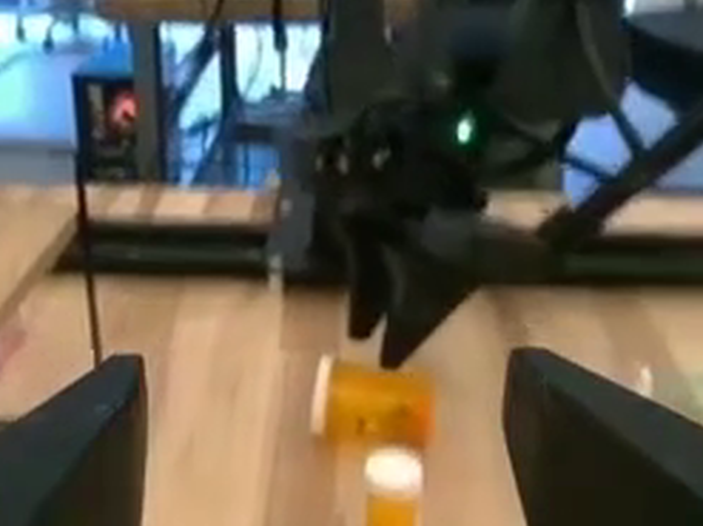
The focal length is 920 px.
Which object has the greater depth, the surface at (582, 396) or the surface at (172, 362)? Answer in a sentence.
That would be the surface at (172, 362).
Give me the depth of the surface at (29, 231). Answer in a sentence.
It's 450mm away.
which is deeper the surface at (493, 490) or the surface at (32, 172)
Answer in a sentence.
It would be the surface at (32, 172).
